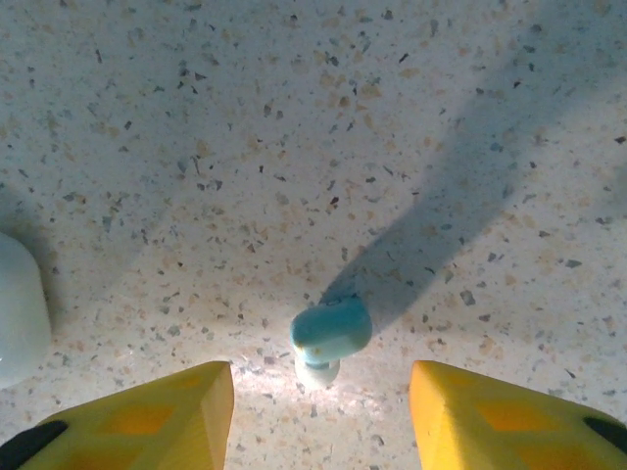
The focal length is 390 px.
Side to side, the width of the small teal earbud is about 2.0 cm.
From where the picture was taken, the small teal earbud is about 9.5 cm away.
